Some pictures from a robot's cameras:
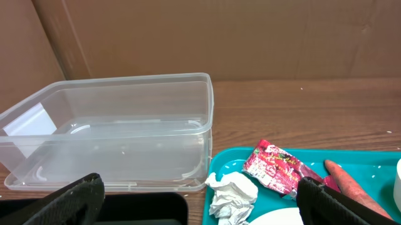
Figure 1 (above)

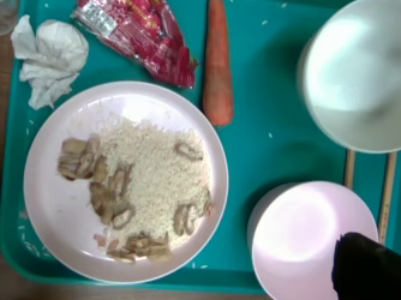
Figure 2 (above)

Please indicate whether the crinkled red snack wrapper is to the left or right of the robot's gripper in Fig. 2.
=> left
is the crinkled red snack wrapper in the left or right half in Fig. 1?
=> right
